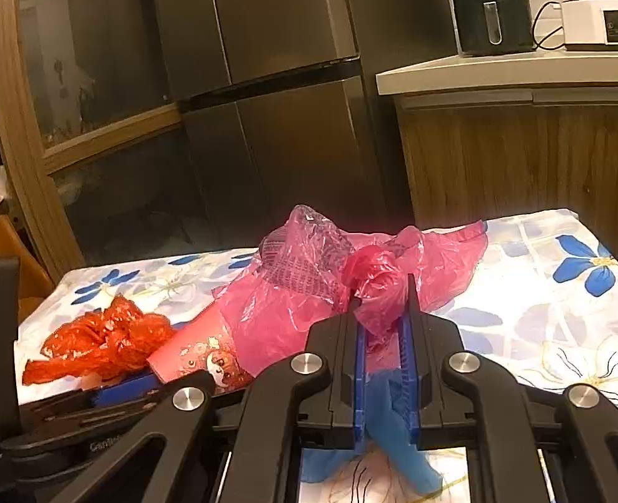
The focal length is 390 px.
In this photo, of the point at (124, 130) and the point at (304, 33), the more distant one is the point at (124, 130).
The depth of the point at (229, 265) is 458 mm.
Comparing how far the point at (460, 388) and the point at (199, 171) are from the camera, the farther is the point at (199, 171).
The distance from the camera to the point at (126, 119) is 1126 mm.
